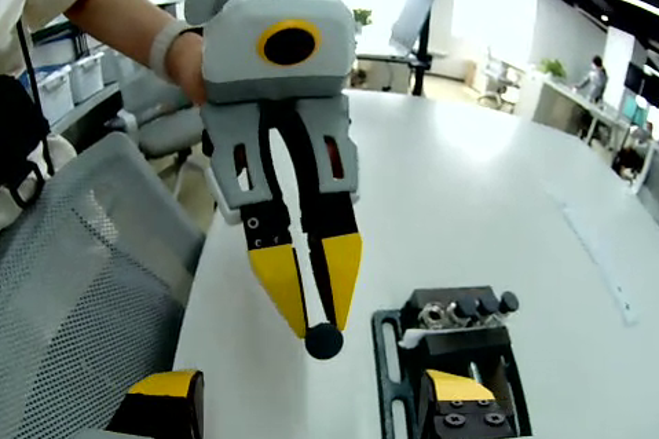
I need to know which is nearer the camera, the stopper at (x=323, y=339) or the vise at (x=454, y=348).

The stopper is in front.

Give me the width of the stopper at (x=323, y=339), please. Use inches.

0.7 in, roughly.

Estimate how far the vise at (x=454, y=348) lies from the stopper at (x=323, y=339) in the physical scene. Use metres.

I get 0.121 m.

